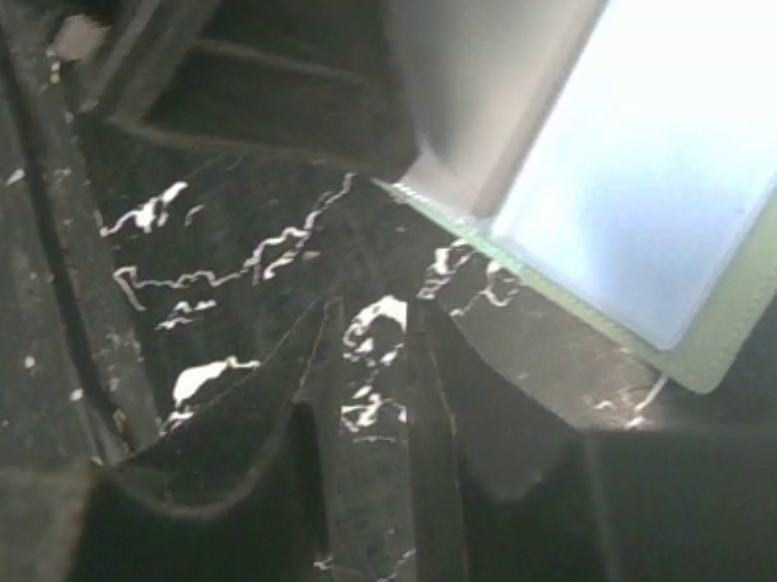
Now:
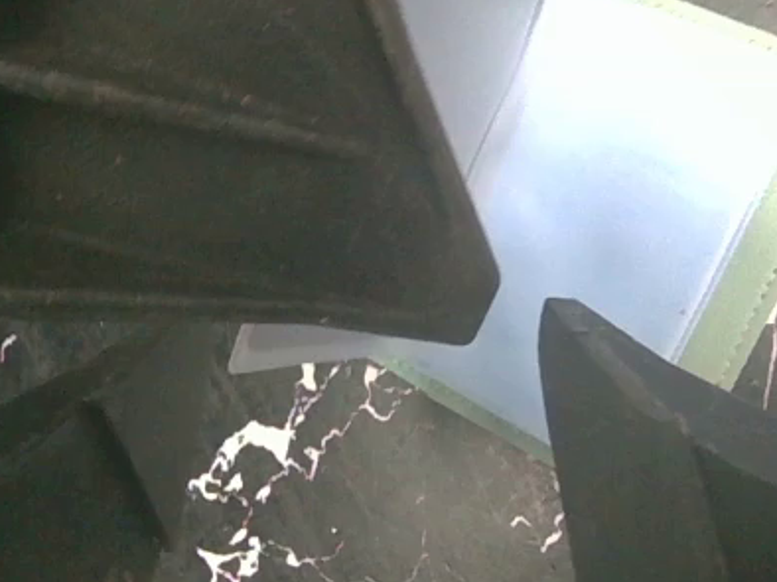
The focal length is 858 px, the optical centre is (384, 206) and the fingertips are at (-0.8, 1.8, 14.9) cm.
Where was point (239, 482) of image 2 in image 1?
[369, 346]
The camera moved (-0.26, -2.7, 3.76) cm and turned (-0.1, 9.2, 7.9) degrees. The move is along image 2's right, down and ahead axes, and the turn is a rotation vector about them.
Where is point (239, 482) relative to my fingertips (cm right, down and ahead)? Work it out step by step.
Match in image 1: (369, 346)
Lens distortion: small
Without the rotation = (369, 346) rotated by (0.1, -9.2, -7.9) degrees = (250, 357)
Disparity in y = 357 - 482 = -125 px
Pixels from centre = 357 - 206 = 151 px
Depth = (focal length × move down - pixels from centre × move ahead) / disparity = (858 × (-2.7) - 151 × 3.76) / (-125) = (-2316.6 - 567.76) / (-125) = -2884.36 / (-125) = 23.1 cm
Right of the camera = (x - centre x) × depth / focal length = (239 - 384) × 23.1 / 858 = -3.9 cm
Down from the camera = (y - centre y) × depth / focal length = (482 - 206) × 23.1 / 858 = 7.4 cm
Offset = (right, down, depth) - fingertips = (-3.9, 7.4, 23.1) - (-0.8, 1.8, 14.9) = (-3.1, 5.6, 8.2) cm
Would the fingertips close on that exact spot? no
